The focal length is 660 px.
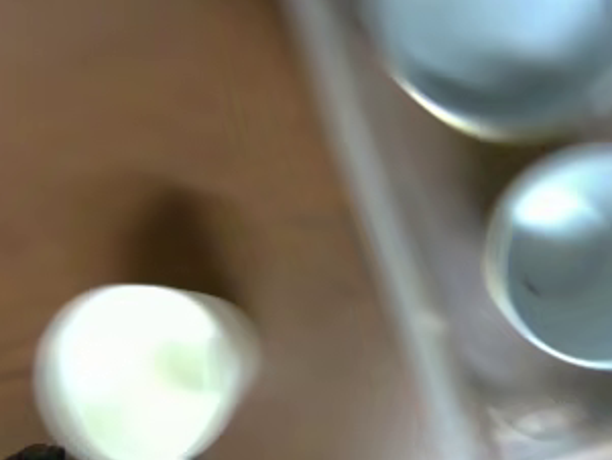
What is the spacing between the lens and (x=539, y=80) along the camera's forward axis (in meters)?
0.319

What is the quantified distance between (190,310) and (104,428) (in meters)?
0.065

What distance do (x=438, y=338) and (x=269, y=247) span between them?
10.3cm

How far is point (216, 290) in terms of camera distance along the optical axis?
0.367 m

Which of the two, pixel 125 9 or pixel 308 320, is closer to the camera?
pixel 308 320

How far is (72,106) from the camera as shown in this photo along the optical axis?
386mm

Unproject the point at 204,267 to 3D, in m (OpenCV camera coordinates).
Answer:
(-0.055, 0.021, 0.368)

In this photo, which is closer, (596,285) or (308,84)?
(596,285)

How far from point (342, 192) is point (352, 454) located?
0.141 metres

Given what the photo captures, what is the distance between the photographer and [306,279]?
35.8 centimetres

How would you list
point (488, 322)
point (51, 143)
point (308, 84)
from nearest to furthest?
point (488, 322)
point (308, 84)
point (51, 143)

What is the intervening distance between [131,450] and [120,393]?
0.025 metres

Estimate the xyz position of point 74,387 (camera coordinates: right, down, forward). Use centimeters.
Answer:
(-10.2, 7.0, 29.7)

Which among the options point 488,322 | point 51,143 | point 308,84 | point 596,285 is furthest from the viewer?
point 51,143

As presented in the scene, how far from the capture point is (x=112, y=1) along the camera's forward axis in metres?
0.384

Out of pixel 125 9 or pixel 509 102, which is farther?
pixel 125 9

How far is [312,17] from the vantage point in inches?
14.25

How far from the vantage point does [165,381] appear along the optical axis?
0.292 m

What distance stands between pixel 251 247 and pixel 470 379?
0.450 ft

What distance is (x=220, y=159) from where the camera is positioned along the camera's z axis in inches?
14.52

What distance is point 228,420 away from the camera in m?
0.363

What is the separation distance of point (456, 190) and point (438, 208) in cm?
1.4

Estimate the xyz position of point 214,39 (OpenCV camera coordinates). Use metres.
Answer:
(-0.050, -0.105, 0.372)
